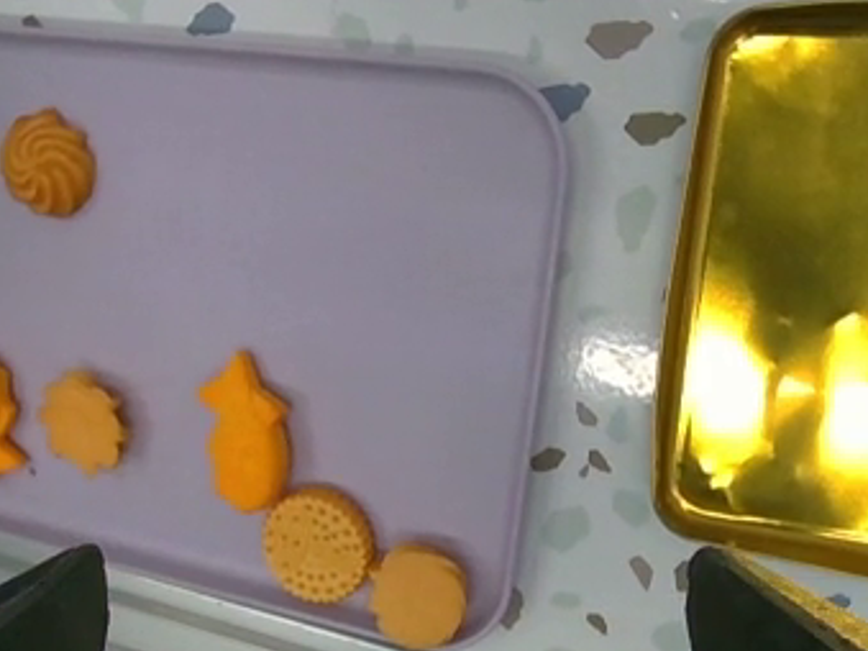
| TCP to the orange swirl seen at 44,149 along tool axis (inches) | 10.3 |
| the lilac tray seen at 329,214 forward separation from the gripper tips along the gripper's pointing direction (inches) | 8.8 |
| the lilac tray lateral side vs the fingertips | left |
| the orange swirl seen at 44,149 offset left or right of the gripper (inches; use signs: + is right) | -5.6 |
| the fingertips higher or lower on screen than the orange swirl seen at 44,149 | lower |
